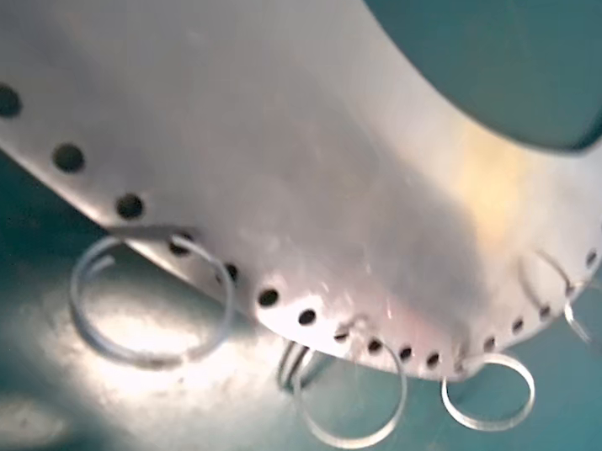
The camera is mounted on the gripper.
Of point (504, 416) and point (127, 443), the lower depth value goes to point (127, 443).
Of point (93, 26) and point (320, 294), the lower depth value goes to point (93, 26).
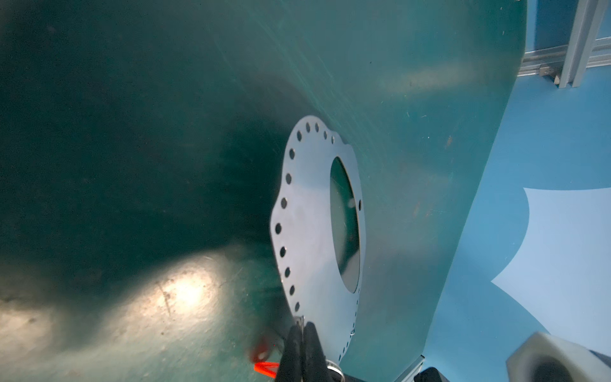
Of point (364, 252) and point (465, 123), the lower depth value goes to point (364, 252).
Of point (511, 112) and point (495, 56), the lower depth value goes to point (495, 56).
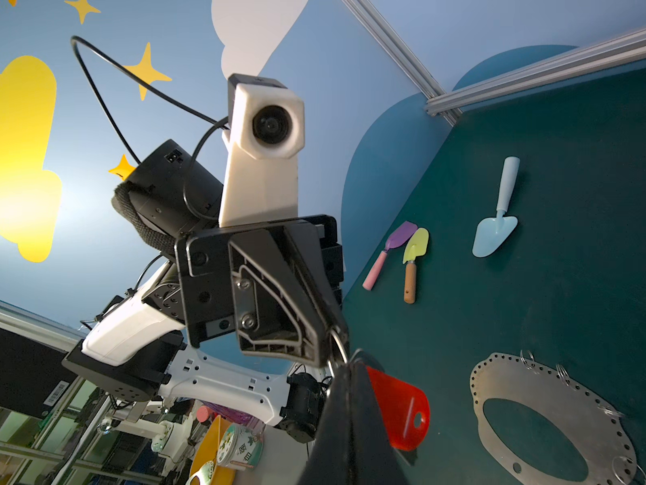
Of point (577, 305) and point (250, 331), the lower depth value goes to point (250, 331).
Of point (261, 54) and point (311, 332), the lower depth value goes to point (311, 332).
